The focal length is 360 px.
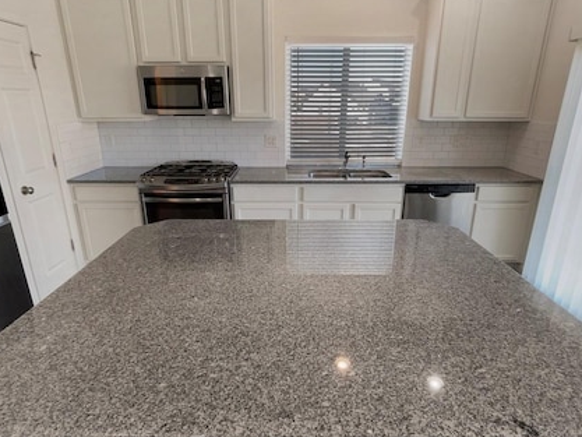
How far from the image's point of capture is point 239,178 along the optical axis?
3115 mm

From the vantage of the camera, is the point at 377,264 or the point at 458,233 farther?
the point at 458,233

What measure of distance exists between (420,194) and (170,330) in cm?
255

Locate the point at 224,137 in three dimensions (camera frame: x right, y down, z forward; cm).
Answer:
(-65, -78, 349)

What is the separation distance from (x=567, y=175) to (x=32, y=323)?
3.22 m

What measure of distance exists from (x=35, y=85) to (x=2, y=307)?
160 cm

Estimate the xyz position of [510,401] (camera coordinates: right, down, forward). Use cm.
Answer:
(47, 39, 75)

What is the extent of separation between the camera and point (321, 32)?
3.27m

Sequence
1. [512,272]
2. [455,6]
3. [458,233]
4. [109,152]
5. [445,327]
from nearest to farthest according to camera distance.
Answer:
[445,327], [512,272], [458,233], [455,6], [109,152]

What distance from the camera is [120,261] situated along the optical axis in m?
1.42

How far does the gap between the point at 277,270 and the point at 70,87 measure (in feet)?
9.36

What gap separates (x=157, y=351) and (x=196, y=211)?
2.21 m

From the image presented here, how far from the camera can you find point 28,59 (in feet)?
8.64

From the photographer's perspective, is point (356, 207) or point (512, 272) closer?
point (512, 272)

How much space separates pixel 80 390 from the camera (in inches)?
31.1

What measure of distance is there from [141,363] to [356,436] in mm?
526

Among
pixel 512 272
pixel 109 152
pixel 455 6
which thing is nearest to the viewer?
pixel 512 272

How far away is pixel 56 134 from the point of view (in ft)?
9.49

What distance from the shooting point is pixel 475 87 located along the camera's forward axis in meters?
3.06

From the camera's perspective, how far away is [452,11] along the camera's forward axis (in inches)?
114

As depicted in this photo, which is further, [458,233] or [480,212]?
[480,212]

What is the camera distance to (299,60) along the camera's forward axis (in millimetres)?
3397

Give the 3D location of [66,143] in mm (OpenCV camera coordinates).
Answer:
(-1872, -624, 3026)
